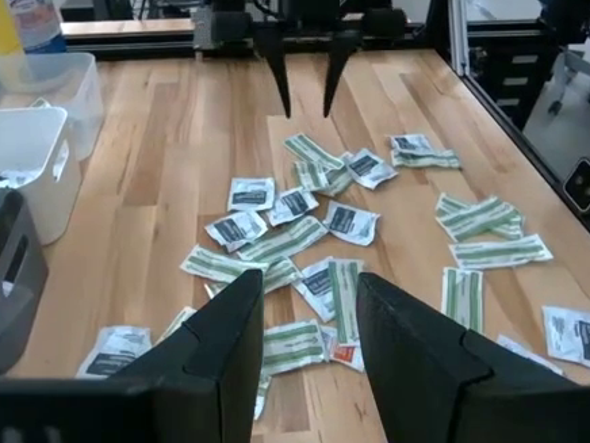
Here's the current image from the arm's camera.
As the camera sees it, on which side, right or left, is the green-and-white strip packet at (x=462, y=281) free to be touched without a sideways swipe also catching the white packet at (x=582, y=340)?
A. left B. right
A

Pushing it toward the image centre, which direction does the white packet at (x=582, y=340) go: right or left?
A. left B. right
A

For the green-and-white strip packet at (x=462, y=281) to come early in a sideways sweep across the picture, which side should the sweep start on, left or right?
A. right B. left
A

